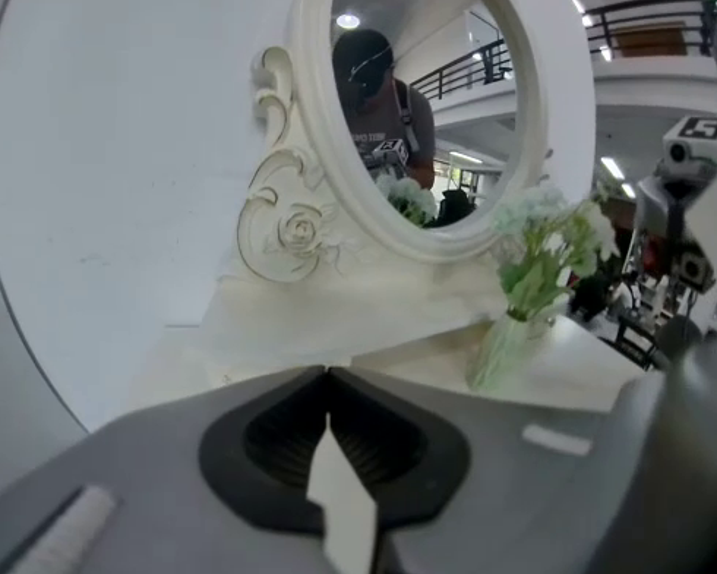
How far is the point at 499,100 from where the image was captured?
2137mm

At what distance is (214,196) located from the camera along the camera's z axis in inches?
8.84

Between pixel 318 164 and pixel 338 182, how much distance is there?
0.03 meters

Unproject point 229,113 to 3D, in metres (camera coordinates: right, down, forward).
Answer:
(-0.149, -0.207, 0.186)

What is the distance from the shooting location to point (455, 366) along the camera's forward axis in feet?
1.17

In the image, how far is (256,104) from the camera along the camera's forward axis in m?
0.19

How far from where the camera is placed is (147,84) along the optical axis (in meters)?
0.13

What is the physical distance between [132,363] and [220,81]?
1.619 ft

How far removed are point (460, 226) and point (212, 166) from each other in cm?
44.0

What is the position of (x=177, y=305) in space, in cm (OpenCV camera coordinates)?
(-26.8, 3.5, 26.6)

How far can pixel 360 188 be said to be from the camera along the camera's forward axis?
0.27 m

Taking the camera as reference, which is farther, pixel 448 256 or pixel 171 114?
pixel 448 256

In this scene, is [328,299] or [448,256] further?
[448,256]

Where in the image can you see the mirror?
(433,90)

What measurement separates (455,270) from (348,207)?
25.4 centimetres

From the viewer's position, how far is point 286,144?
22.2cm

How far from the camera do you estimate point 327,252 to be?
30.5cm
